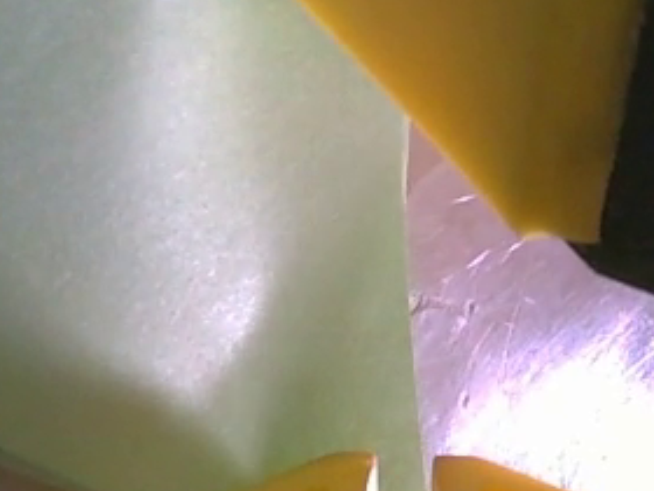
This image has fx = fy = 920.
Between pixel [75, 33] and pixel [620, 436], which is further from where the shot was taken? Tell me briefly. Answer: pixel [620, 436]
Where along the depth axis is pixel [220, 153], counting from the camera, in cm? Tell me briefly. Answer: The depth is 7.9 cm.
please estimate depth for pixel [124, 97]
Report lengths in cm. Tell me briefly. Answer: Maybe 7.1 cm.
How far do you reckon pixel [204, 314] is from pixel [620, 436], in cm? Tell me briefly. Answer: That's roughly 10.7 cm.
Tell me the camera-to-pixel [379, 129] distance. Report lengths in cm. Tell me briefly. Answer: Estimated at 9.2 cm.
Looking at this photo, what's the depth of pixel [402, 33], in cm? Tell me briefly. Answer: The depth is 6.0 cm.
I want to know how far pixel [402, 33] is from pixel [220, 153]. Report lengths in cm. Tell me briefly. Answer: Close to 2.4 cm.
